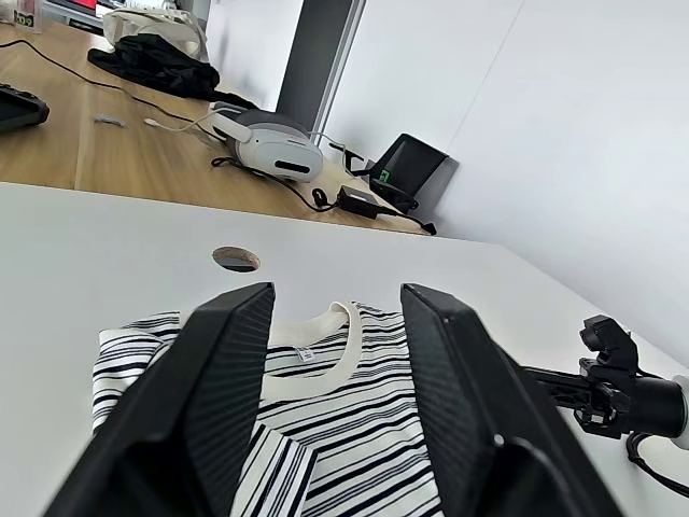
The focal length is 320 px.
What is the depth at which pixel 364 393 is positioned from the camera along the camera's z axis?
26.2cm

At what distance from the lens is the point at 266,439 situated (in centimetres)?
19.8

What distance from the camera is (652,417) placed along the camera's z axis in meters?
0.27

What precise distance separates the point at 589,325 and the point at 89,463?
36.0cm

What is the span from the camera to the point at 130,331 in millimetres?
225

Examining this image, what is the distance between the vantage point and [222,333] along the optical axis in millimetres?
66

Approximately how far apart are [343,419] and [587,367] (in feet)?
0.78

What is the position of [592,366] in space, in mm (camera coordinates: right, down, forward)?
(224, 82, 298)

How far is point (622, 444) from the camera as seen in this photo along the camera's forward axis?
1.157 ft

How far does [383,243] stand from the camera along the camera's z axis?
23.60 inches

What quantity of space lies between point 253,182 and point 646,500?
0.68m

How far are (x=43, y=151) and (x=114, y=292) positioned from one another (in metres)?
0.32

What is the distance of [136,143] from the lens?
1.827ft

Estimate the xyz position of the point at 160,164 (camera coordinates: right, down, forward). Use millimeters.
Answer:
(-302, -182, 529)

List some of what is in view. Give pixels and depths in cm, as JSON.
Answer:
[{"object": "white headset", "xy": [269, 145], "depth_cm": 61.2}, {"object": "pale collar", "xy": [335, 335], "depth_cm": 30.7}, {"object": "wooden tabletop", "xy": [109, 162], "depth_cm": 46.7}]

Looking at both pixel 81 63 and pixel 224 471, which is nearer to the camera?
pixel 224 471

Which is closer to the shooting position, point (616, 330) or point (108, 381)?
point (108, 381)

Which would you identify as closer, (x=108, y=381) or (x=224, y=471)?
(x=224, y=471)
